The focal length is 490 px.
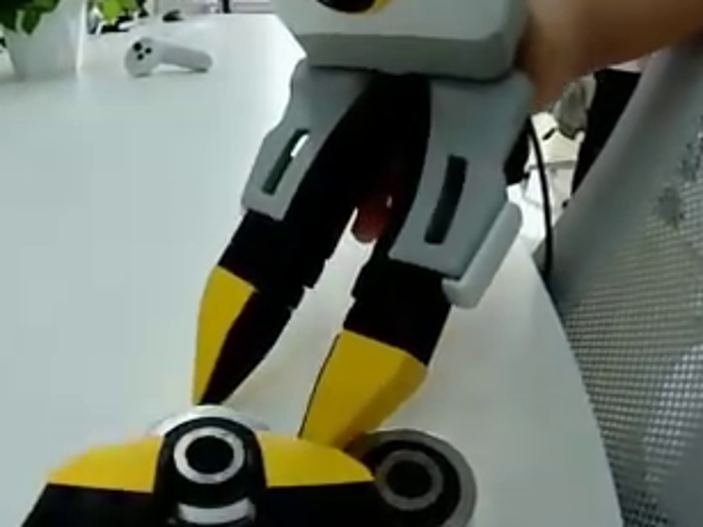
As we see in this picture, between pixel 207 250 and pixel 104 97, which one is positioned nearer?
pixel 207 250

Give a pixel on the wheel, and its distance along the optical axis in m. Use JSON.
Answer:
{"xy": [209, 468], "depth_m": 0.125}

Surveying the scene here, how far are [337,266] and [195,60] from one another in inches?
20.80

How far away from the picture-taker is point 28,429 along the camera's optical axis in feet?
0.432

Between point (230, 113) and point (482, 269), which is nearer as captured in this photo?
point (482, 269)

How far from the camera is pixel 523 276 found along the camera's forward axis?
0.256m

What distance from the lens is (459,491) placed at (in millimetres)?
123

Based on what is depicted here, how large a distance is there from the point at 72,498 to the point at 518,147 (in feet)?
0.461

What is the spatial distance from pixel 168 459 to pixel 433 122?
0.121 m

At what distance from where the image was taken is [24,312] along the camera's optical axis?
0.179m

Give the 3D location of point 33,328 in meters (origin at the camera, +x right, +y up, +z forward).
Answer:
(-0.132, -0.031, 0.172)

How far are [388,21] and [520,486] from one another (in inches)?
5.92

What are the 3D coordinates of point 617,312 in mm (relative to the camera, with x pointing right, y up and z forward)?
(142, -28, 226)

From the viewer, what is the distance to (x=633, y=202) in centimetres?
23.4

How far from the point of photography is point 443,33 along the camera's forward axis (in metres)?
0.119

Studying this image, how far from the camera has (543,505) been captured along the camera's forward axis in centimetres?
14.0

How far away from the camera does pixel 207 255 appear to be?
0.784ft

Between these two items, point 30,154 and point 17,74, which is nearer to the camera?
point 30,154
